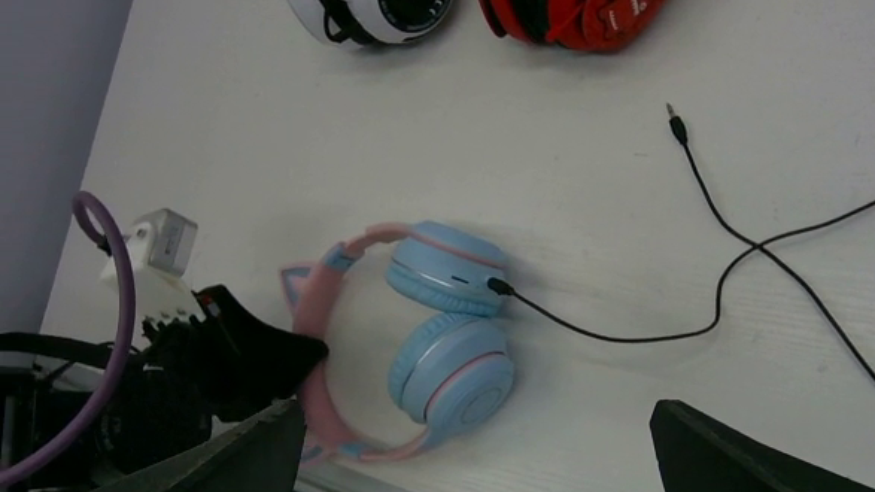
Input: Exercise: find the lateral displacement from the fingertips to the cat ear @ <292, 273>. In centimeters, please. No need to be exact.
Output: Roughly 17 cm to the left.
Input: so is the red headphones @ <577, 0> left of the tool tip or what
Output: No.
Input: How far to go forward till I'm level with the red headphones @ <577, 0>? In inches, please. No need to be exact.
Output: 12 in in the pointing direction.
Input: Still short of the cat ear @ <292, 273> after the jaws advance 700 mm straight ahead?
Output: No.
